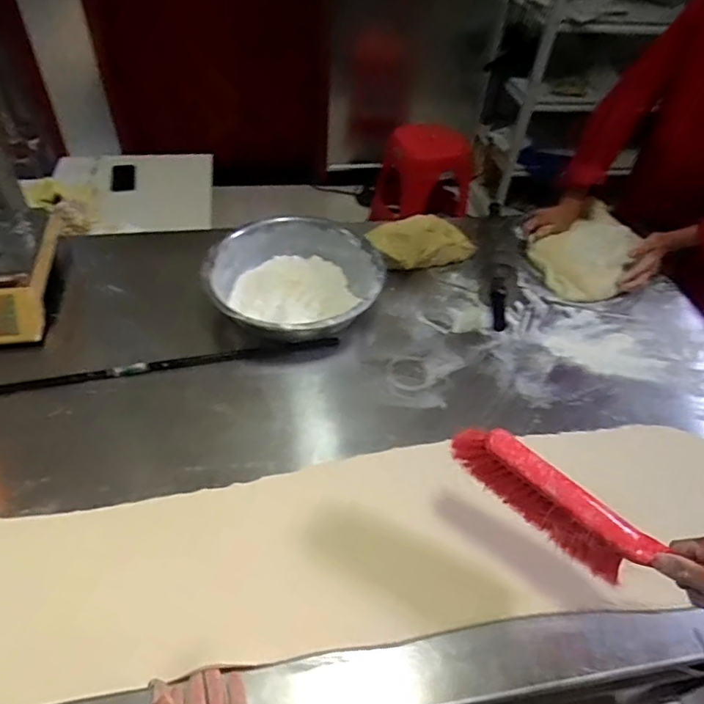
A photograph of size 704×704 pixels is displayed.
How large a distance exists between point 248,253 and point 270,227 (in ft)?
0.244

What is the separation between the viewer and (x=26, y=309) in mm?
1007

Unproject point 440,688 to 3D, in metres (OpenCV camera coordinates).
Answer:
(0.112, 0.427, 0.668)

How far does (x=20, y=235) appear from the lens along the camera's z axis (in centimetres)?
108.8

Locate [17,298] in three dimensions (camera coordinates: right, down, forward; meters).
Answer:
(-0.628, -0.100, 1.001)

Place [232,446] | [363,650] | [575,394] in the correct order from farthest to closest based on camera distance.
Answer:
[575,394] > [232,446] > [363,650]

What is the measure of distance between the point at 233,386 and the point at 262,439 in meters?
0.118

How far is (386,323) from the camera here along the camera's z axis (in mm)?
1154

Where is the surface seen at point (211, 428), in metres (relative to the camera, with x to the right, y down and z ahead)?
(-0.252, 0.137, 0.950)

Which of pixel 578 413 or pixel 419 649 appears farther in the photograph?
pixel 578 413

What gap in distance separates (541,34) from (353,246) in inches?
73.75

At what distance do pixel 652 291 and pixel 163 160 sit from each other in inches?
62.83

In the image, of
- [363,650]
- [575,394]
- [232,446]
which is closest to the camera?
[363,650]

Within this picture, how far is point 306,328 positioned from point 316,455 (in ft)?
0.756

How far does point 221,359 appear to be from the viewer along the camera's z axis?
1.025 meters

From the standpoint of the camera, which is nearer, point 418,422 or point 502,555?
point 502,555

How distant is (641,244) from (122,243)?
47.25 inches

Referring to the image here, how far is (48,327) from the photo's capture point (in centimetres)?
108.6

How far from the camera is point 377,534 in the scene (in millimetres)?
813

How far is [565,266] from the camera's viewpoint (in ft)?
4.129

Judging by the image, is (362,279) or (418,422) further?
(362,279)

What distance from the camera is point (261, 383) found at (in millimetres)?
996

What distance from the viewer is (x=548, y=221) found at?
1.332 metres
